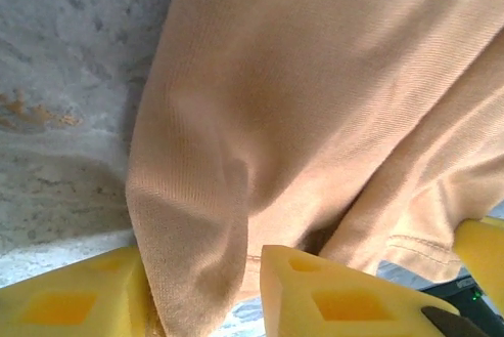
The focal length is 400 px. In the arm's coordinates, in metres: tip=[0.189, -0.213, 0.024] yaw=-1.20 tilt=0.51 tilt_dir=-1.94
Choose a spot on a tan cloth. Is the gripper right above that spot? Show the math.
Tan cloth: pixel (331, 108)
Going straight down, the gripper lands at: (204, 267)
Offset right in the picture ≈ 0.032 m
Offset up in the picture ≈ 0.033 m
Picture right, in the arm's axes = (cos(yaw), sin(yaw)) = (cos(-1.20), sin(-1.20)) = (0.362, -0.932)
Picture up, in the arm's axes = (-sin(yaw), cos(yaw)) = (0.932, 0.362)
Move = offset right · picture right + offset up · picture up = 0.032 · (0.362, -0.932) + 0.033 · (0.932, 0.362) = (0.042, -0.018) m
Target = tip + move = (0.189, -0.213) + (0.042, -0.018) = (0.231, -0.231) m
Length of the move = √(0.042² + (-0.018)²) = 0.046 m
Lined up (within 0.02 m)? 0.046 ≥ 0.02, so no
